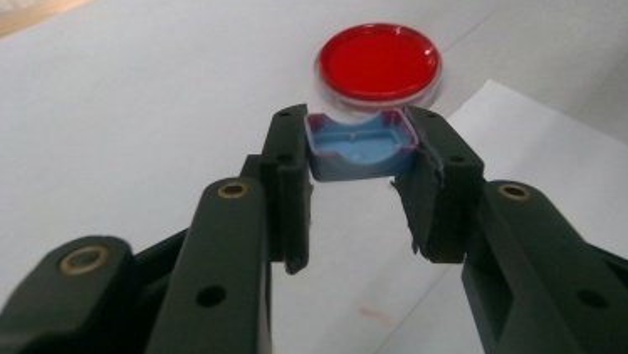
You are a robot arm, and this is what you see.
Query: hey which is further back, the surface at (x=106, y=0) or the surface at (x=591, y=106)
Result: The surface at (x=106, y=0)
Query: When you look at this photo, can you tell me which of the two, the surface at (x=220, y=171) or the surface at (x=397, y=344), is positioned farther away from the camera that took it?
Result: The surface at (x=220, y=171)
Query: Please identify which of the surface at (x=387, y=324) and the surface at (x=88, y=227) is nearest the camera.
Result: The surface at (x=387, y=324)
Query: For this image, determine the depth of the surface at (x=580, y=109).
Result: 20.4 centimetres
